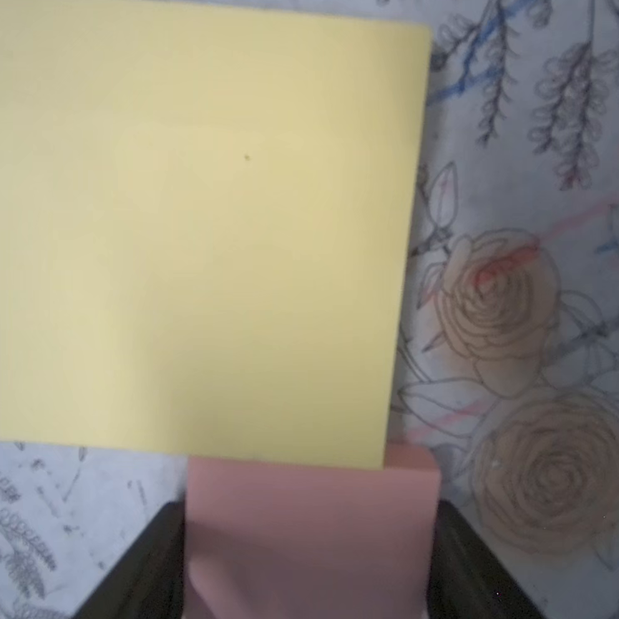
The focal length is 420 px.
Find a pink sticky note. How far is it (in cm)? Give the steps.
Location: (310, 543)
Endpoints: (186, 552), (430, 552)
Apparent size = 430 - 186 = 244 px
Physical size: about 5.0 cm
Distance from the camera = focal length * physical size / apparent size = 420 * 5.0 / 244 = 8.6 cm
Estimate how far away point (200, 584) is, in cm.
8.7
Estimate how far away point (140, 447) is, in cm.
8.3
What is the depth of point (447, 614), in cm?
8.2
